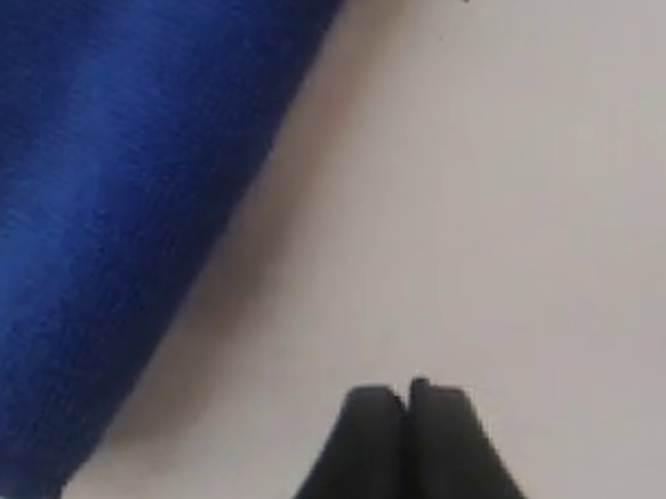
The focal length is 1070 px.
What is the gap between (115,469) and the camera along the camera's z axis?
0.493ft

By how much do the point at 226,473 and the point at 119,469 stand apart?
0.014m

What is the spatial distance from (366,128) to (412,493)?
7.0cm

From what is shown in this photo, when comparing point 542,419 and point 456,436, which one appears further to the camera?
point 542,419

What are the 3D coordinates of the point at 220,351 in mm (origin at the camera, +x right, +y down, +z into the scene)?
(-15, 14, 151)

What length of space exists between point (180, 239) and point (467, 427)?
1.90 inches

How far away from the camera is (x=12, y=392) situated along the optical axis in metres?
0.131

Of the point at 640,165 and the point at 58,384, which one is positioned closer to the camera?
the point at 58,384

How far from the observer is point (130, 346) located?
0.136 metres

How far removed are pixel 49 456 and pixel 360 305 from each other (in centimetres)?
4.6

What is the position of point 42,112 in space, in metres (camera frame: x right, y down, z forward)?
(-0.037, -0.018, 0.139)

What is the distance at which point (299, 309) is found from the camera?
0.497 feet

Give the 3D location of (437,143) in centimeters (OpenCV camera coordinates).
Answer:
(1.5, -1.5, 15.3)

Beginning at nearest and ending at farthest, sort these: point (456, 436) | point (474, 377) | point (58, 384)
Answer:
point (456, 436) → point (58, 384) → point (474, 377)

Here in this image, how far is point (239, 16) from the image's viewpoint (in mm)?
137

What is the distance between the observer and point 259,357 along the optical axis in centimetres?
15.1

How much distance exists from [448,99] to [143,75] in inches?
1.71

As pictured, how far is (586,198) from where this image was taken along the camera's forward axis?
0.155m

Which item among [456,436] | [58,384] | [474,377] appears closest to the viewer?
[456,436]

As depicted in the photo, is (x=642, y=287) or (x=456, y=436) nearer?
(x=456, y=436)

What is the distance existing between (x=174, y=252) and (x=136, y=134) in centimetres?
1.5

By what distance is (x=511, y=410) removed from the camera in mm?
154

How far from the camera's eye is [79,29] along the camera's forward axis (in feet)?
0.460
